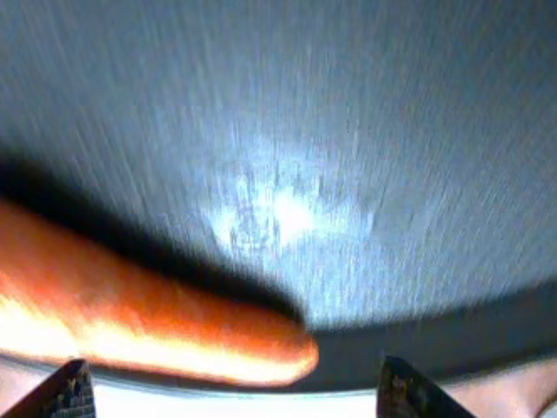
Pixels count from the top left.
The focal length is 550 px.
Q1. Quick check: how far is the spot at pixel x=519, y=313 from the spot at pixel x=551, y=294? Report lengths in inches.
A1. 0.5 in

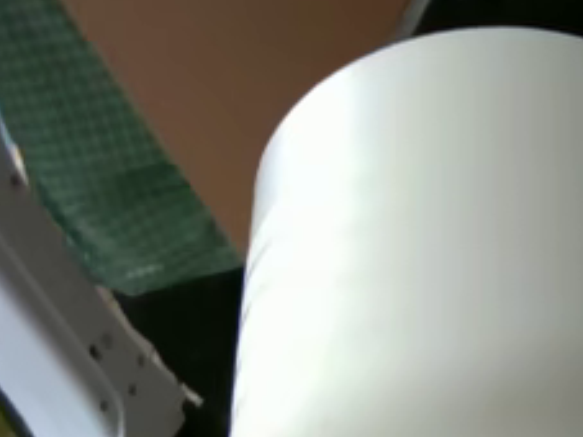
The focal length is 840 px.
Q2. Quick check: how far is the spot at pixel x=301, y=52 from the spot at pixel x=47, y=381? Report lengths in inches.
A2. 21.6 in

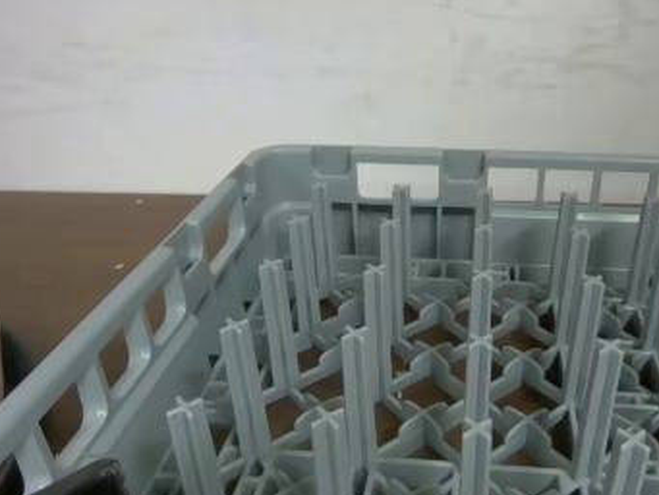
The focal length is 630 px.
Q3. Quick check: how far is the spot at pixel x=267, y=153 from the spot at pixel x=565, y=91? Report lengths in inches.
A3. 11.2 in

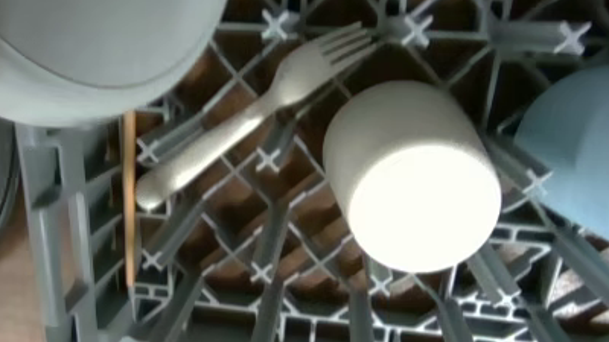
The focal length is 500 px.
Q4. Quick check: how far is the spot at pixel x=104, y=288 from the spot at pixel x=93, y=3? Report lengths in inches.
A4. 8.2 in

